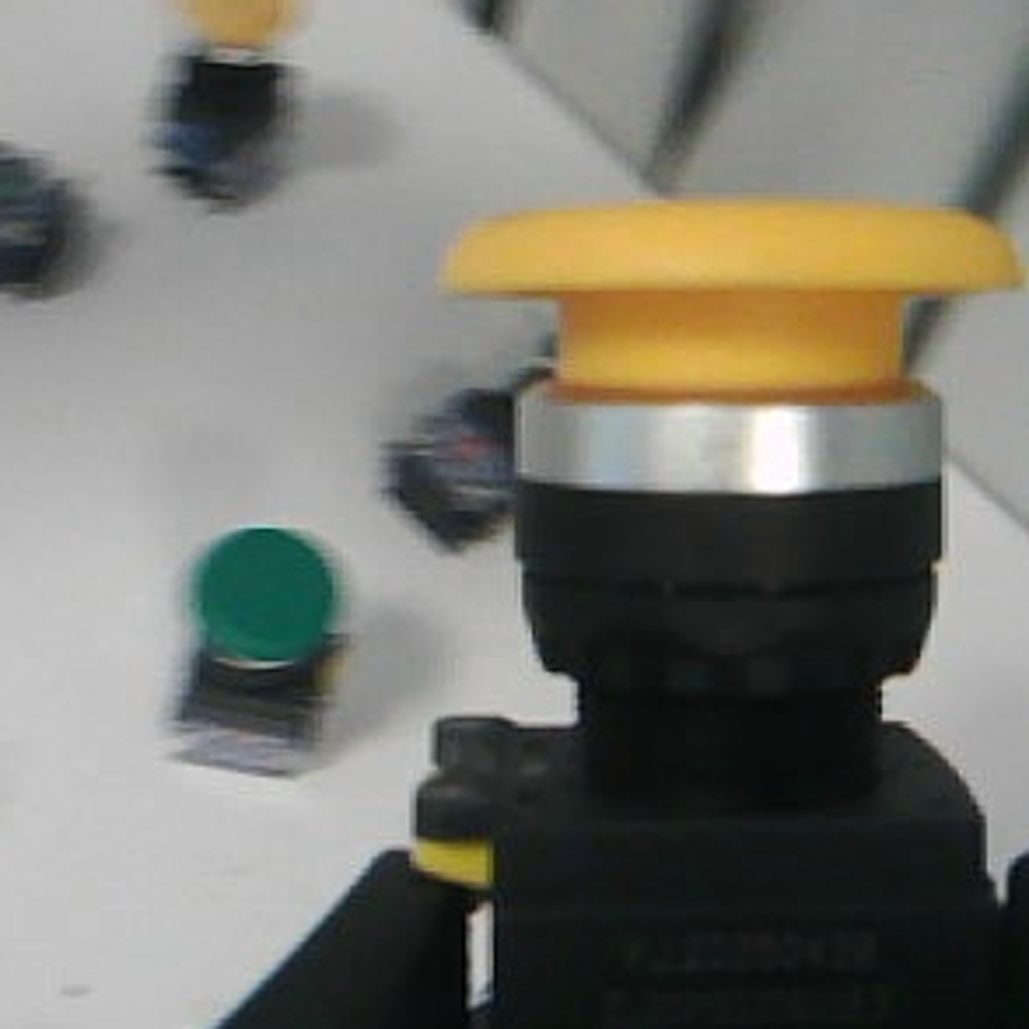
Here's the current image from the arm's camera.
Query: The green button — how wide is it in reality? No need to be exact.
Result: Approximately 3 cm
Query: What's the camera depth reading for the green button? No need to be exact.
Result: Approximately 43 cm
